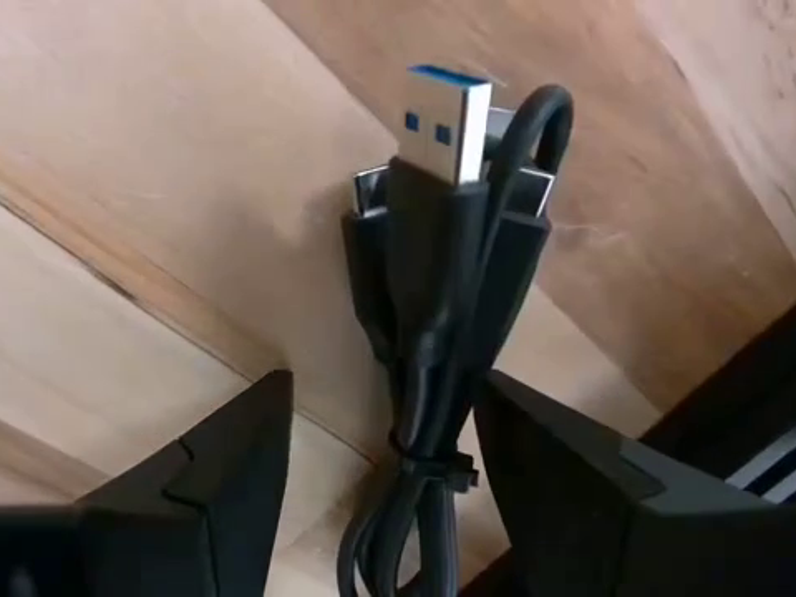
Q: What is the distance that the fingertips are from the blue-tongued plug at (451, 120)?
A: Approximately 2.3 inches
